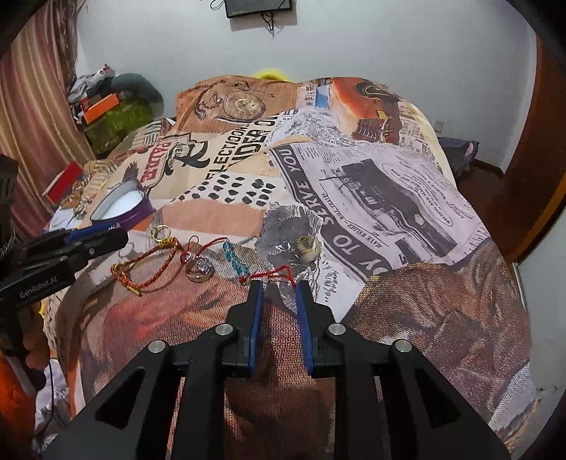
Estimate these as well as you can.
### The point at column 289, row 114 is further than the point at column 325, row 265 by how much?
Roughly 26.6 centimetres.

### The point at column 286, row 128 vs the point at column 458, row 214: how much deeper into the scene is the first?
Roughly 17.0 centimetres.

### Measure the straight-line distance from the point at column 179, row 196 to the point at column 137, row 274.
Roughly 10.1 centimetres.

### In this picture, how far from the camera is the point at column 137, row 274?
Roughly 15.7 centimetres.

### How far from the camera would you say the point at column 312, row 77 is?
Roughly 113.9 centimetres.

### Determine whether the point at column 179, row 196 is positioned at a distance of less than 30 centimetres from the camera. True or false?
True.

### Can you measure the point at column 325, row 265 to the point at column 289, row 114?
Roughly 38.9 centimetres.

